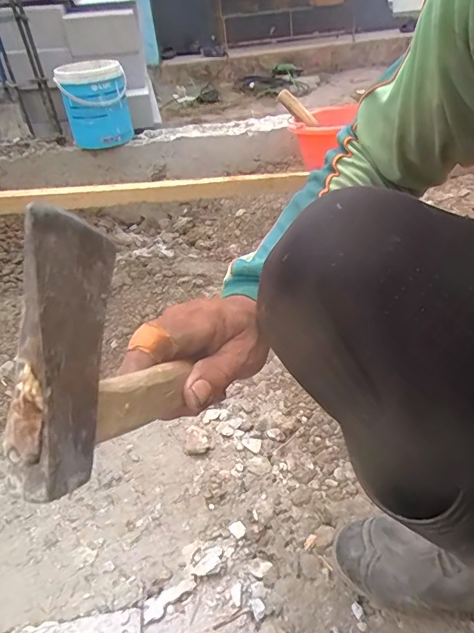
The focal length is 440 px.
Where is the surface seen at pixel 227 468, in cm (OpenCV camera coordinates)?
(-1.4, 22.8, 66.1)

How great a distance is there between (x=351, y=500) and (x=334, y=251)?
18.10 inches

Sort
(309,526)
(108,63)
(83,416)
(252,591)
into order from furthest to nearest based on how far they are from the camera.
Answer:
1. (108,63)
2. (309,526)
3. (252,591)
4. (83,416)

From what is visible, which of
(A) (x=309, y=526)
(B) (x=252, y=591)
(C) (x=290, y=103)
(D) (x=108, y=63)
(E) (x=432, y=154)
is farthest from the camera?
(D) (x=108, y=63)

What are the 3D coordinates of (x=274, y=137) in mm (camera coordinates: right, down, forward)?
(113, -540, 1334)

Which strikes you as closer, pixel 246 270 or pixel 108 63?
pixel 246 270

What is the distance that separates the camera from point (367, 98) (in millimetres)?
402

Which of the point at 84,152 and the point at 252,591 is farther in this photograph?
the point at 84,152

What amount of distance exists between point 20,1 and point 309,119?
0.857m

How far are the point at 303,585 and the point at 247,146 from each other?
1167 millimetres

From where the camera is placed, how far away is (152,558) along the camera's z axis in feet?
1.822

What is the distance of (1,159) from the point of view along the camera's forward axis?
127.1cm

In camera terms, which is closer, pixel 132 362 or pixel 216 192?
pixel 132 362

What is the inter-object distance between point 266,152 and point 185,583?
1.161m

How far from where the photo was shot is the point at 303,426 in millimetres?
693

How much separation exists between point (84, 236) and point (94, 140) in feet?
3.840

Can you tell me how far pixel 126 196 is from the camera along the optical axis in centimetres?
93.7

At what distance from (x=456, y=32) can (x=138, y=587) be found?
24.34 inches

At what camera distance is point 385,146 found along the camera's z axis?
0.394 m

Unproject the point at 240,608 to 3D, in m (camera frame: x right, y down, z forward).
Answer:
(0.004, 0.334, 0.505)

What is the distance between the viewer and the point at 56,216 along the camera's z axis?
16.6cm

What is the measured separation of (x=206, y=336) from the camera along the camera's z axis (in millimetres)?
302

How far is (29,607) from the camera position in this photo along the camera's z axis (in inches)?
20.44
